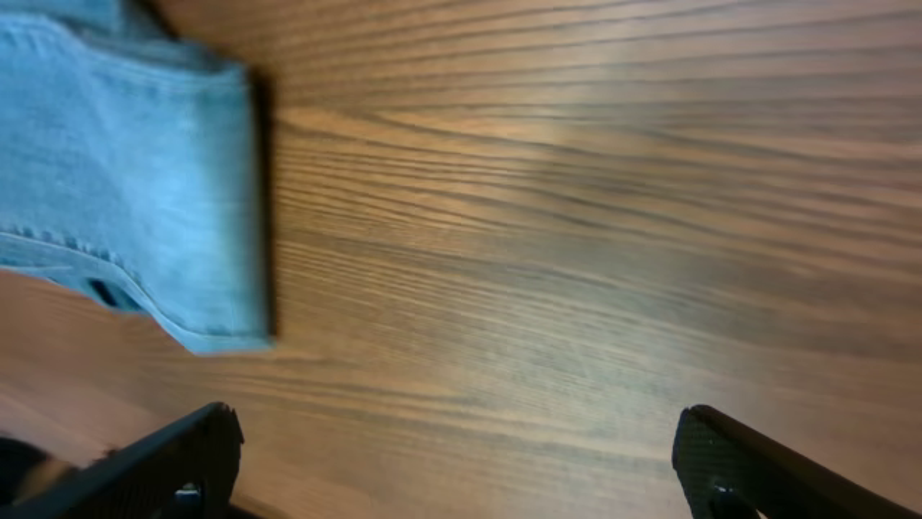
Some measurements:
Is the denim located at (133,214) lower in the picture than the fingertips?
No.
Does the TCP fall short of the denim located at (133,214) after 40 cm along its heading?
No.
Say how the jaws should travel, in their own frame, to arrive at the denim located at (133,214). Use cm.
Left by 20.8 cm, down by 2.6 cm, forward by 20.7 cm.
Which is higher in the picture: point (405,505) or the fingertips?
The fingertips.
